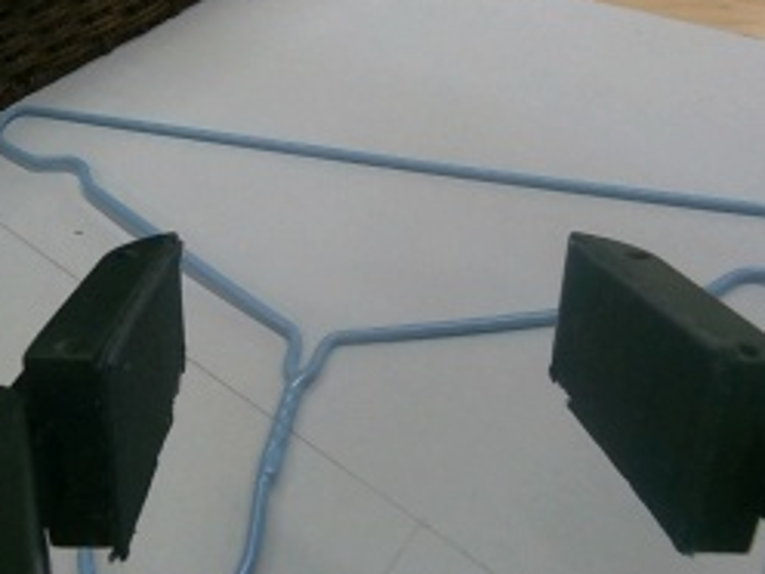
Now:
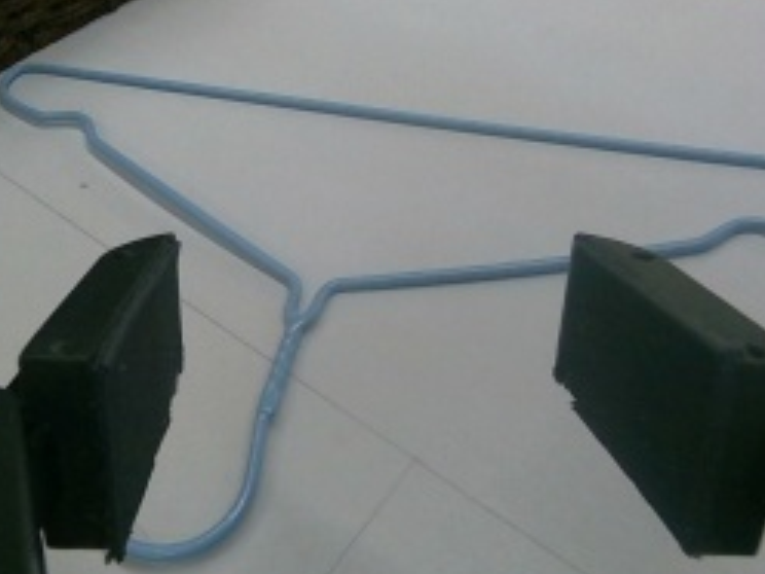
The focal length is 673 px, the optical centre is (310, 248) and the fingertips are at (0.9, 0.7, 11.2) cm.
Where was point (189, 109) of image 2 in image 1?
[186, 154]
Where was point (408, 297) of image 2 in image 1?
[410, 351]
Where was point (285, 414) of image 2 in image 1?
[287, 475]
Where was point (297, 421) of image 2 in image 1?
[300, 481]
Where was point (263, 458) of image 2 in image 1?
[265, 523]
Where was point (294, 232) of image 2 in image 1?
[293, 283]
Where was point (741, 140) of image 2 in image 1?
[740, 187]
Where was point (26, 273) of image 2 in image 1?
[19, 324]
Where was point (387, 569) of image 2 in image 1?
out of view
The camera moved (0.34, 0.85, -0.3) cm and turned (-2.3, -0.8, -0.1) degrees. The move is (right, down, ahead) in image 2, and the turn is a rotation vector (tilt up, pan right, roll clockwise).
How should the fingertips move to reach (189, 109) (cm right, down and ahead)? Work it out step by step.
Same point in image 1: (186, 154)
Lens distortion: small
With the camera's turn undone = (186, 154) rotated by (2.3, 0.8, 0.1) degrees = (195, 126)
Parallax in y = 126 - 109 = 17 px
Pixels from centre = 126 - 248 = -122 px
Depth = (focal length * move down - pixels from centre * move ahead) / parallax = (673 * 0.85 - (-122) * (-0.3)) / 17 = (572.05 - 36.6) / 17 = 535.45 / 17 = 31.5 cm
Right of the camera = (x - centre x) * depth / focal length = (189 - 310) * 31.5 / 673 = -5.7 cm
Down from the camera = (y - centre y) * depth / focal length = (109 - 248) * 31.5 / 673 = -6.5 cm
From the fingertips = (right, down, depth) - fingertips = (-5.7, -6.5, 31.5) - (0.9, 0.7, 11.2) = (-6.6, -7.2, 20.3) cm
Is that point where the fingertips would close? no
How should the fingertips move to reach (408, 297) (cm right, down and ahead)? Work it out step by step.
Same point in image 1: (410, 351)
Lens distortion: small
With the camera's turn undone = (410, 351) rotated by (2.3, 0.8, 0.1) degrees = (419, 324)
Parallax in y = 324 - 297 = 27 px
Pixels from centre = 324 - 248 = 76 px
Depth = (focal length * move down - pixels from centre * move ahead) / parallax = (673 * 0.85 - 76 * (-0.3)) / 27 = (572.05 - (-22.8)) / 27 = 594.85 / 27 = 22.0 cm
Right of the camera = (x - centre x) * depth / focal length = (408 - 310) * 22.0 / 673 = 3.2 cm
Down from the camera = (y - centre y) * depth / focal length = (297 - 248) * 22.0 / 673 = 1.6 cm
From the fingertips = (right, down, depth) - fingertips = (3.2, 1.6, 22.0) - (0.9, 0.7, 11.2) = (2.3, 0.9, 10.8) cm
Is that point where the fingertips would close? no
